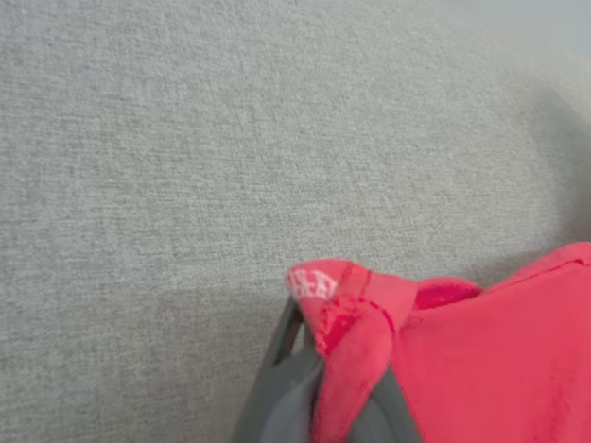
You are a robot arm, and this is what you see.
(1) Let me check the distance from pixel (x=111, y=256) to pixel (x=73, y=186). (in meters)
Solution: 0.024 meters
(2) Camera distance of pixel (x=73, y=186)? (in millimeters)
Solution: 141 millimeters
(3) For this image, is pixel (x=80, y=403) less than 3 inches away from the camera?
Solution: no
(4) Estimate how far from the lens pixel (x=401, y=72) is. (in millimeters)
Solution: 248 millimeters
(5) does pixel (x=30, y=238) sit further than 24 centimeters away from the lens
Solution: no
